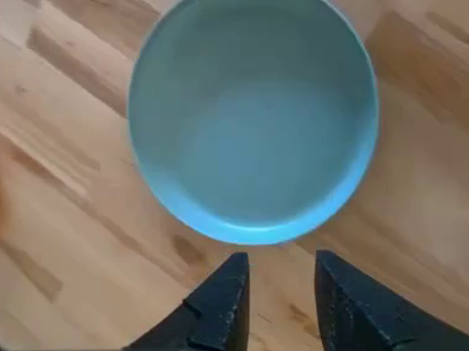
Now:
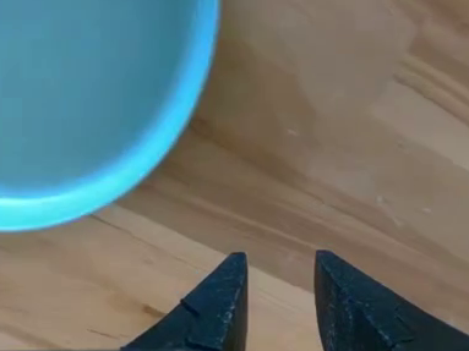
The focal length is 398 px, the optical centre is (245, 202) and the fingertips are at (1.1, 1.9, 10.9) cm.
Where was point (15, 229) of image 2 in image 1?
[235, 243]
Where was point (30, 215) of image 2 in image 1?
[243, 237]
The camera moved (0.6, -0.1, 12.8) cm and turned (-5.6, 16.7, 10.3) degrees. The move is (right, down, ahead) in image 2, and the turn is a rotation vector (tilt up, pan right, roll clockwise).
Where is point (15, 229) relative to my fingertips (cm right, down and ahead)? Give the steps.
In image 1: (235, 243)
Lens distortion: small
With the camera's turn undone = (235, 243) rotated by (5.6, -16.7, -10.3) degrees = (120, 217)
Parallax in x = 120 - 15 = 105 px
Pixels from centre = 120 - 245 = -125 px
Depth = (focal length * move right - pixels from centre * move ahead) / parallax = (398 * 0.6 - (-125) * 12.8) / 105 = (238.8 - (-1600)) / 105 = 1838.8 / 105 = 17.5 cm
Right of the camera = (x - centre x) * depth / focal length = (15 - 245) * 17.5 / 398 = -10.1 cm
Down from the camera = (y - centre y) * depth / focal length = (229 - 202) * 17.5 / 398 = 1.2 cm
From the fingertips = (right, down, depth) - fingertips = (-10.1, 1.2, 17.5) - (1.1, 1.9, 10.9) = (-11.2, -0.7, 6.6) cm
Between the fingers? no
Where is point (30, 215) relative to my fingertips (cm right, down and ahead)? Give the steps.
In image 1: (243, 237)
Lens distortion: small
With the camera's turn undone = (243, 237) rotated by (5.6, -16.7, -10.3) degrees = (127, 209)
Parallax in x = 127 - 30 = 97 px
Pixels from centre = 127 - 245 = -118 px
Depth = (focal length * move right - pixels from centre * move ahead) / parallax = (398 * 0.6 - (-118) * 12.8) / 97 = (238.8 - (-1510.4)) / 97 = 1749.2 / 97 = 18.0 cm
Right of the camera ≈ -9.9 cm
Down from the camera ≈ 0.6 cm
From the fingertips = (right, down, depth) - fingertips = (-9.9, 0.6, 18.0) - (1.1, 1.9, 10.9) = (-11.0, -1.3, 7.1) cm
Between the fingers? no
